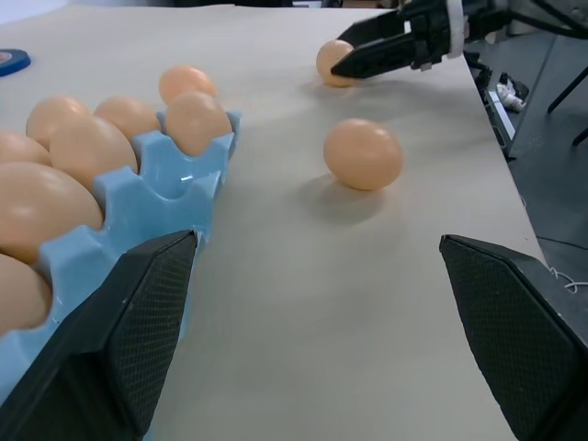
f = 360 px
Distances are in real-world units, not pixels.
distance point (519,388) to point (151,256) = 7.7 cm.
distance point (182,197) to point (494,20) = 30.9 cm.
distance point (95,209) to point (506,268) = 16.6 cm.
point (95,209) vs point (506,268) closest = Point (506,268).
